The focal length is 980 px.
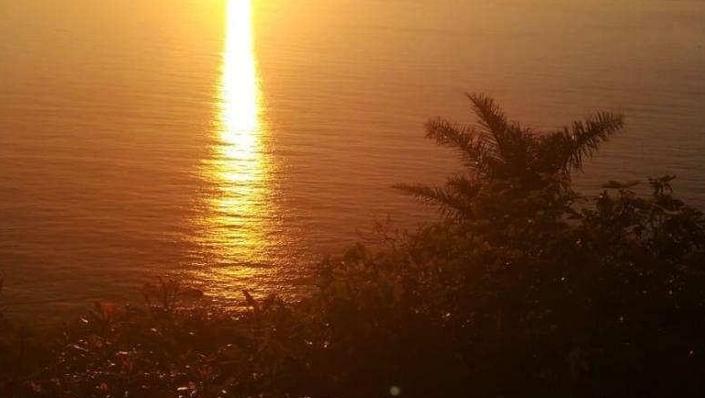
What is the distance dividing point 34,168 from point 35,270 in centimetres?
2166

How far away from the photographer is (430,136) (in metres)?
24.1

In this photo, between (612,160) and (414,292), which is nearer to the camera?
(414,292)

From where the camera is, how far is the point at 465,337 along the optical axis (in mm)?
6334

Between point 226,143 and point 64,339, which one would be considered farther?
point 226,143

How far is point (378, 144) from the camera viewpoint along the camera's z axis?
75.4 metres

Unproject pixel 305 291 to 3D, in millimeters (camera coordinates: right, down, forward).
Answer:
(-2074, 4020, 43078)

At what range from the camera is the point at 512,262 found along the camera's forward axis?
6.70 metres

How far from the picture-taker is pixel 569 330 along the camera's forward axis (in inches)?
241

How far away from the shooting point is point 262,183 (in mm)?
64880

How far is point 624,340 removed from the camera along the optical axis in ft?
20.3

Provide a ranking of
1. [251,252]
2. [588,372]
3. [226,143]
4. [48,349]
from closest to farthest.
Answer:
[48,349]
[588,372]
[251,252]
[226,143]

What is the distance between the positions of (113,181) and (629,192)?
58.2m

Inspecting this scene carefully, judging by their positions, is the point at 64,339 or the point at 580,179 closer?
the point at 64,339

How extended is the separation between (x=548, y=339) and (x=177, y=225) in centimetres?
4995

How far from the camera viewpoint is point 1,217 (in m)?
53.8

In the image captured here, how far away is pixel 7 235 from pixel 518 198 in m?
47.3

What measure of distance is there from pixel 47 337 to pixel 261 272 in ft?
144

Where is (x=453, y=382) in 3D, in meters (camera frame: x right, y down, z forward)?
(0.62, 1.13, 6.12)

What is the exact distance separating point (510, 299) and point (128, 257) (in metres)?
44.4

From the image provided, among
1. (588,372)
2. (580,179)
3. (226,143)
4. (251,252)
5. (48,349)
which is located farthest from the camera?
(226,143)

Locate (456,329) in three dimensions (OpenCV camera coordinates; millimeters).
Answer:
(668, 839, 6392)

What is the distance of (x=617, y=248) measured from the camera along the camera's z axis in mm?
6636
